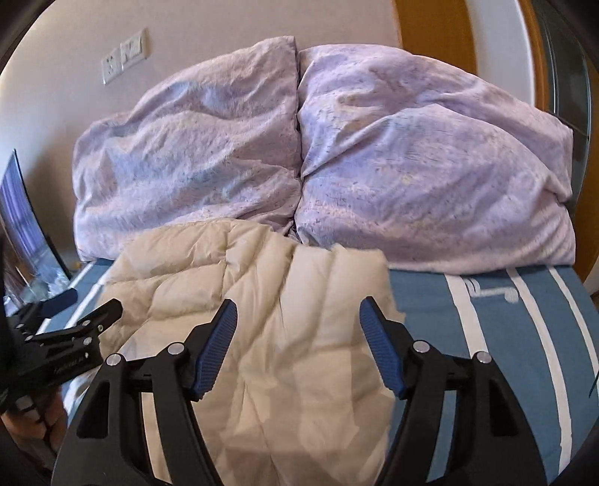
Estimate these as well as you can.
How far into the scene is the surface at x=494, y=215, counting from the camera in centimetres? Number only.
22.3
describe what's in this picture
A gripper with blue-padded fingers faces a cream quilted item on a blue and white striped bed, with two bulky lilac bundles behind it and part of another gripper at the left.
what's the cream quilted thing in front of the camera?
It looks like a puffy padded garment, such as a vest or jacket.
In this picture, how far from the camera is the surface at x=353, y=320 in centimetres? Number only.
13.1
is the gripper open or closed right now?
The gripper is open.
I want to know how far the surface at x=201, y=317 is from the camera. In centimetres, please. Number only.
15.6
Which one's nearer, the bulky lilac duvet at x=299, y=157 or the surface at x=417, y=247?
surface at x=417, y=247
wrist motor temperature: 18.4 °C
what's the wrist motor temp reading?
18.4 °C
